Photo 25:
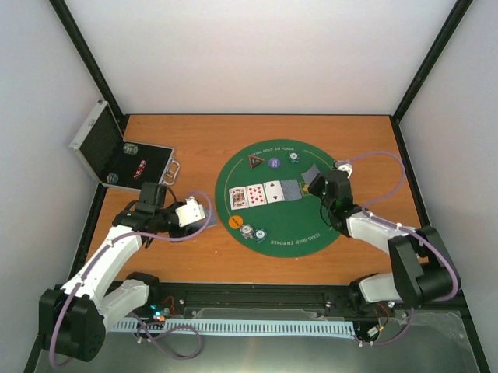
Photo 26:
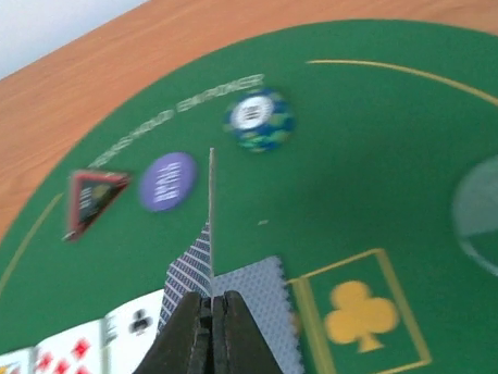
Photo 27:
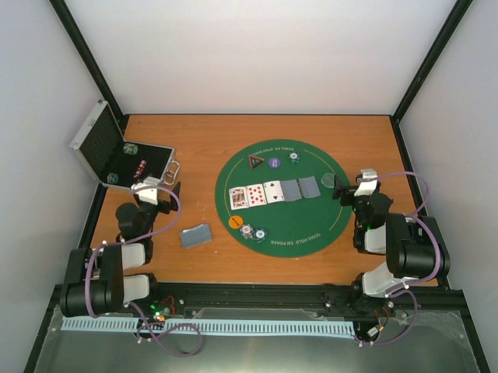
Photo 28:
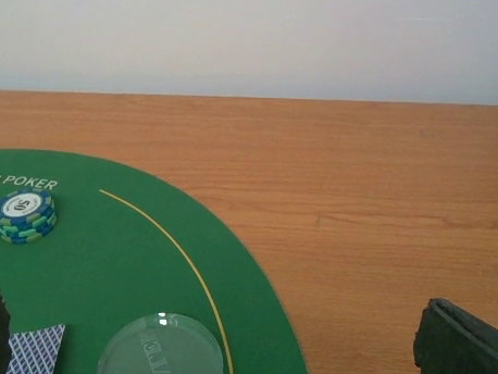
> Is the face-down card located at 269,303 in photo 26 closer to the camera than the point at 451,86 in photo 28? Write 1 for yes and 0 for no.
1
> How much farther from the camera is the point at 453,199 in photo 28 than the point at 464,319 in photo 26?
13.7 cm.
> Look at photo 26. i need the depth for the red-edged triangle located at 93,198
32.4 cm.
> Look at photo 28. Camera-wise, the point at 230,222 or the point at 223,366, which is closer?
The point at 223,366.
